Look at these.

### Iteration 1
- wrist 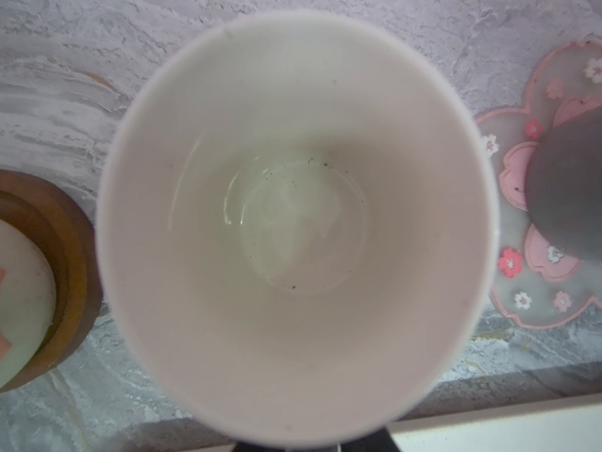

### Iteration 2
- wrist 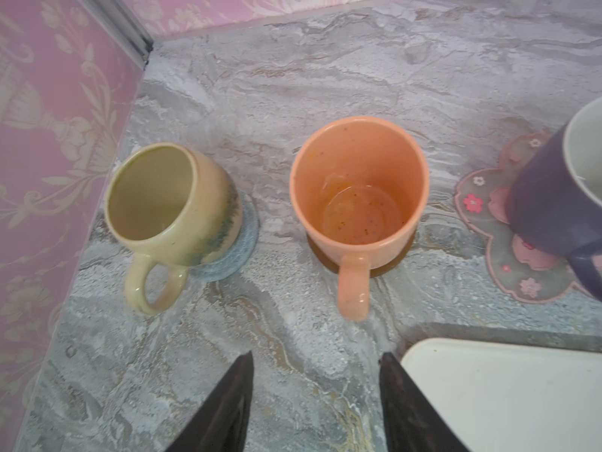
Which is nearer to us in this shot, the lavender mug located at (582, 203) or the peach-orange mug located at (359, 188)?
Pretty sure it's the lavender mug.

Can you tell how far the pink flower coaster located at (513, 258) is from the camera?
8.4 in from the camera.

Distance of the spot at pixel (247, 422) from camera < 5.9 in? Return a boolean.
true

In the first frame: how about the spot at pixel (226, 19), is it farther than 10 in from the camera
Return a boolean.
false

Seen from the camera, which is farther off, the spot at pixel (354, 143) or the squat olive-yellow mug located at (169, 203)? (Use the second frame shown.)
That would be the squat olive-yellow mug located at (169, 203).

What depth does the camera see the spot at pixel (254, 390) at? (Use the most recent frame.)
9.4 in from the camera.

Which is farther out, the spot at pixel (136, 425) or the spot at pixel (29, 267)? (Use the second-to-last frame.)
It's the spot at pixel (136, 425).

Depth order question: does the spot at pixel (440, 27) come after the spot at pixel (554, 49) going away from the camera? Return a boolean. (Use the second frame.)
true

